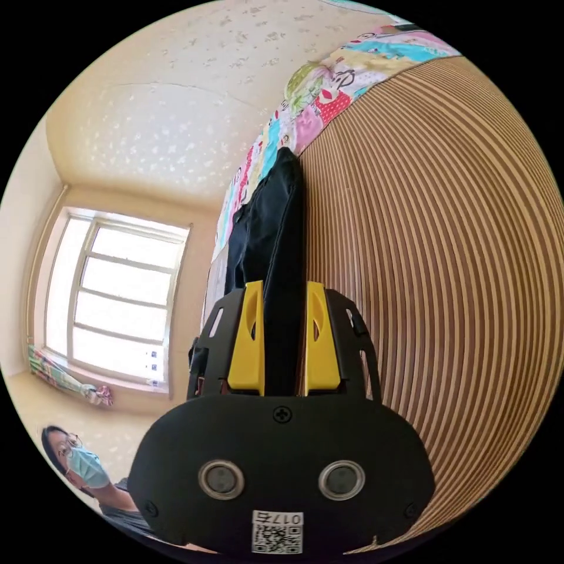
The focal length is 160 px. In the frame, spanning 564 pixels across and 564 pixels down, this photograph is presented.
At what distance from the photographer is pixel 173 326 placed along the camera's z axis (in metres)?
1.148

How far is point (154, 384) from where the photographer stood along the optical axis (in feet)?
3.362

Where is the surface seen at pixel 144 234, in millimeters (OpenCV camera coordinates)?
(-1315, -506, 1228)

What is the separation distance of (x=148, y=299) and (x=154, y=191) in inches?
37.85

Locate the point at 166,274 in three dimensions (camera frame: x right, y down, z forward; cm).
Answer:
(-105.2, -11.5, 130.8)

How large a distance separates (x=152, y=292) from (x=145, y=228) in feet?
2.054

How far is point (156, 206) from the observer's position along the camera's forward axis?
115.1 cm

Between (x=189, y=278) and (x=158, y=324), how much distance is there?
1.664 feet

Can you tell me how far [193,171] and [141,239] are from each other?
842mm

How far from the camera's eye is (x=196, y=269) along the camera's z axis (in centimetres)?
128.1

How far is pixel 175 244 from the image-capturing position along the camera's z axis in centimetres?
139.3

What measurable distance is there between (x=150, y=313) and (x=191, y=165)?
4.089ft

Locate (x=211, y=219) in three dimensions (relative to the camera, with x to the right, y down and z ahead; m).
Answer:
(-0.644, -0.631, 1.391)

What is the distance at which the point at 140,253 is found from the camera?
1.205 meters

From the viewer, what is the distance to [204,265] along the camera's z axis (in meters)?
1.315

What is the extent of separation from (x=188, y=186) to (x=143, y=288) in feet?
3.155

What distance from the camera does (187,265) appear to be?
125.0 centimetres

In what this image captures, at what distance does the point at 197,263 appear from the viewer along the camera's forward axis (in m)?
1.289
